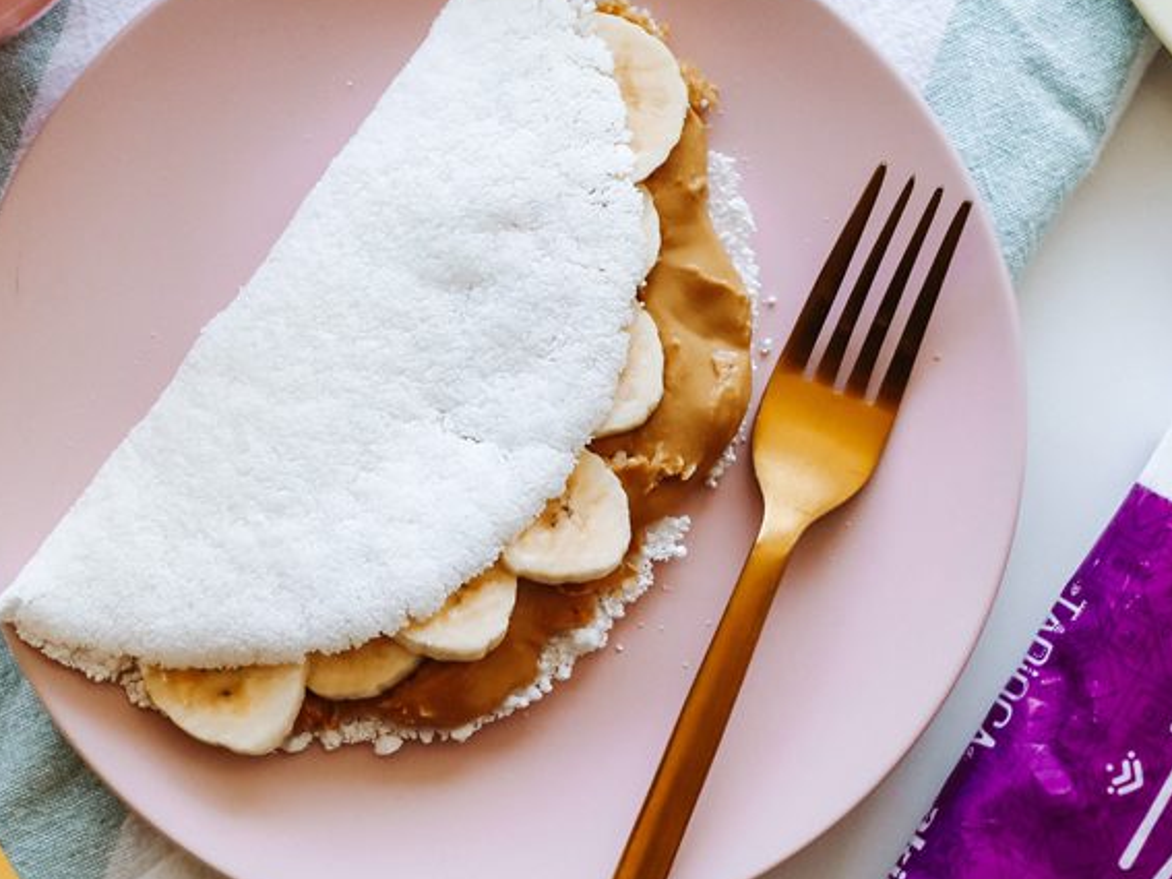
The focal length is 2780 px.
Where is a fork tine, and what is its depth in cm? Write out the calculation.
Location: (860, 292)
Edges: (821, 381), (912, 174)
Size in the image = √((912 - 821)² + (381 - 174)²) = 226 px
Physical size ≈ 4.4 cm
Depth = focal length · physical size / size in the image = 2780 · 4.4 / 226 = 54.1 cm
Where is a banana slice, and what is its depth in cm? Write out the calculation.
Location: (645, 89)
Edges: (627, 19), (662, 162)
Size in the image = √((662 - 627)² + (162 - 19)²) = 147 px
Physical size ≈ 2.8 cm
Depth = focal length · physical size / size in the image = 2780 · 2.8 / 147 = 53.0 cm
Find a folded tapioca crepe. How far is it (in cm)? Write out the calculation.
Location: (428, 396)
Edges: (193, 731), (670, 54)
Size in the image = √((670 - 193)² + (731 - 54)²) = 828 px
Physical size ≈ 15.7 cm
Depth = focal length · physical size / size in the image = 2780 · 15.7 / 828 = 52.7 cm
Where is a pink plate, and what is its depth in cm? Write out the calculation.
Location: (581, 753)
Edges: (118, 42), (854, 803)
Size in the image = √((854 - 118)² + (803 - 42)²) = 1059 px
Physical size ≈ 20.6 cm
Depth = focal length · physical size / size in the image = 2780 · 20.6 / 1059 = 54.1 cm
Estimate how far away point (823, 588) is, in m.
0.539
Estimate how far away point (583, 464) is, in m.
0.531
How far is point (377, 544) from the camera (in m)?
0.524
